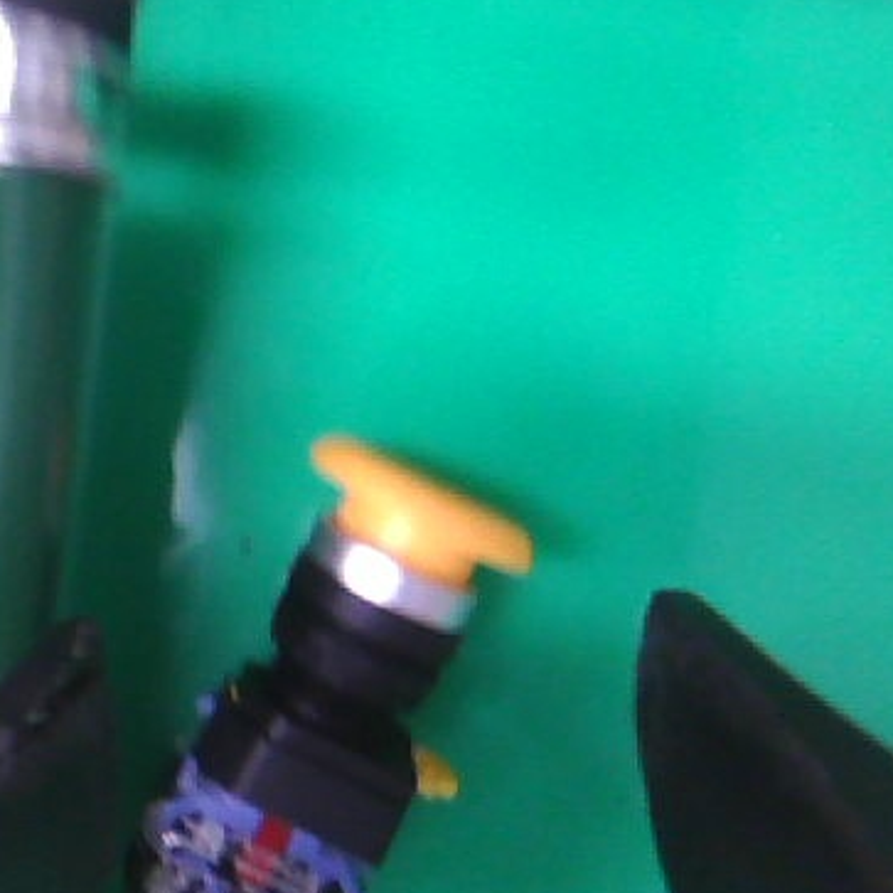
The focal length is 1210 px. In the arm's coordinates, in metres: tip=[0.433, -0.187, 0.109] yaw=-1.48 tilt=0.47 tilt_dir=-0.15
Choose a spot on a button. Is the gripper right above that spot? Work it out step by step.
Button: pixel (335, 731)
Going straight down, the gripper lands at: (339, 624)
Gap right in the picture: about 0.000 m
Gap up in the picture: about -0.015 m
Picture right, in the arm's axes = (cos(yaw), sin(yaw)) = (cos(-1.48), sin(-1.48)) = (0.091, -0.996)
Picture up, in the arm's axes = (-sin(yaw), cos(yaw)) = (0.996, 0.091)
Move = gap right * picture right + gap up * picture up = 0.000 * (0.091, -0.996) + (-0.015) * (0.996, 0.091) = (-0.015, -0.001) m
Target = tip + move = (0.433, -0.187) + (-0.015, -0.001) = (0.418, -0.188) m
Length of the move = sqrt((-0.015)^2 + (-0.001)^2) = 0.015 m
Lined up (within 0.02 m)? 0.015 < 0.02, so yes
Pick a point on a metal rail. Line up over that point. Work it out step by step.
Metal rail: pixel (23, 75)
Going straight down, the gripper lands at: (339, 624)
Gap right in the picture: about -0.040 m
Gap up in the picture: about 0.071 m
Picture right, in the arm's axes = (cos(yaw), sin(yaw)) = (cos(-1.48), sin(-1.48)) = (0.091, -0.996)
Picture up, in the arm's axes = (-sin(yaw), cos(yaw)) = (0.996, 0.091)
Move = gap right * picture right + gap up * picture up = -0.040 * (0.091, -0.996) + 0.071 * (0.996, 0.091) = (0.067, 0.046) m
Target = tip + move = (0.433, -0.187) + (0.067, 0.046) = (0.500, -0.141) m
Length of the move = sqrt(0.067^2 + 0.046^2) = 0.081 m
Already lined up (within 0.02 m)? 0.081 >= 0.02, so no
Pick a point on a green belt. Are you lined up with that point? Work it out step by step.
Green belt: pixel (692, 178)
Going straight down, the gripper lands at: (339, 624)
Gap right in the picture: about 0.068 m
Gap up in the picture: about 0.075 m
Picture right, in the arm's axes = (cos(yaw), sin(yaw)) = (cos(-1.48), sin(-1.48)) = (0.091, -0.996)
Picture up, in the arm's axes = (-sin(yaw), cos(yaw)) = (0.996, 0.091)
Move = gap right * picture right + gap up * picture up = 0.068 * (0.091, -0.996) + 0.075 * (0.996, 0.091) = (0.081, -0.061) m
Target = tip + move = (0.433, -0.187) + (0.081, -0.061) = (0.514, -0.248) m
Length of the move = sqrt(0.081^2 + (-0.061)^2) = 0.101 m
Lined up (within 0.02 m)? 0.101 >= 0.02, so no
